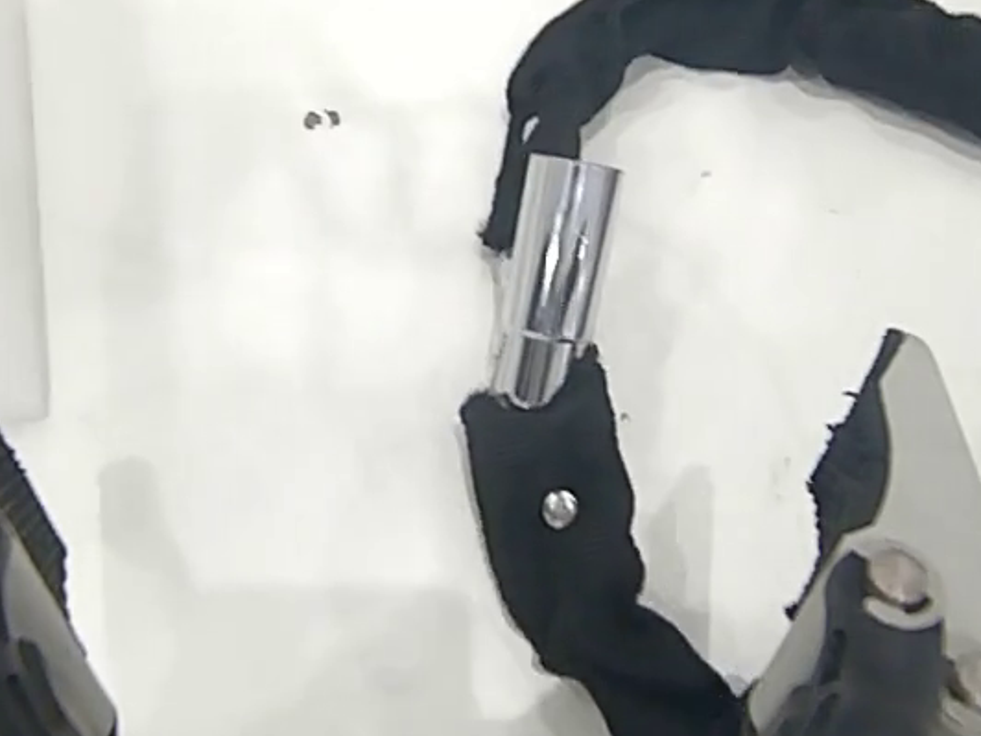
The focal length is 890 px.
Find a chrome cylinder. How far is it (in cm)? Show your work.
Pixel: (550, 284)
Edge pixels: (525, 409), (570, 157)
Apparent span = √((570 − 525)² + (409 − 157)²) = 256 px
Physical span ≈ 4.9 cm
Distance = focal length × physical span / apparent span = 890 × 4.9 / 256 = 17.0 cm
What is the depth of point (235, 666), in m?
0.175
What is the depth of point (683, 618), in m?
0.176
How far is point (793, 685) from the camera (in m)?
0.081
